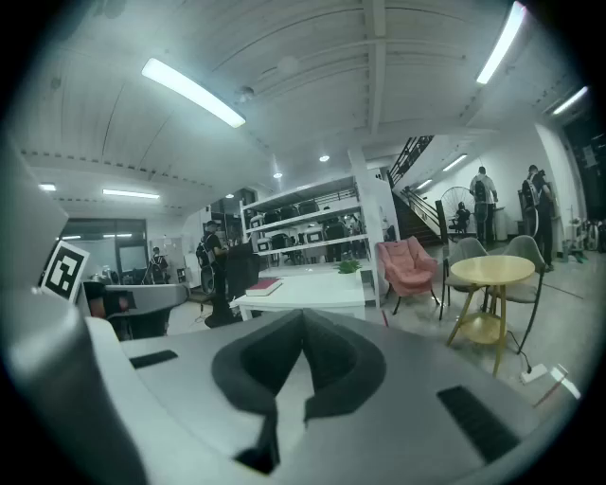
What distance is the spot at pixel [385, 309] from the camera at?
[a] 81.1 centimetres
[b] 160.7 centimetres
[b] 160.7 centimetres
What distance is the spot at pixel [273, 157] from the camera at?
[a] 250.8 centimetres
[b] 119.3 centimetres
[a] 250.8 centimetres
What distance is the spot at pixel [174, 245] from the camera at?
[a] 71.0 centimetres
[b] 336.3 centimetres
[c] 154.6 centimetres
[b] 336.3 centimetres
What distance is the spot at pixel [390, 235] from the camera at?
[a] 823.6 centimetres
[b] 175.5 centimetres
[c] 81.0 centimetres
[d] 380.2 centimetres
[d] 380.2 centimetres
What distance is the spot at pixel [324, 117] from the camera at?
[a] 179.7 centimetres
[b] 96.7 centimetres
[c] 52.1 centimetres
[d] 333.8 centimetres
[a] 179.7 centimetres
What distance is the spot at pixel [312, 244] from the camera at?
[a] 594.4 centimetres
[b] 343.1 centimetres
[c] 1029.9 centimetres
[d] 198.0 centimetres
[d] 198.0 centimetres
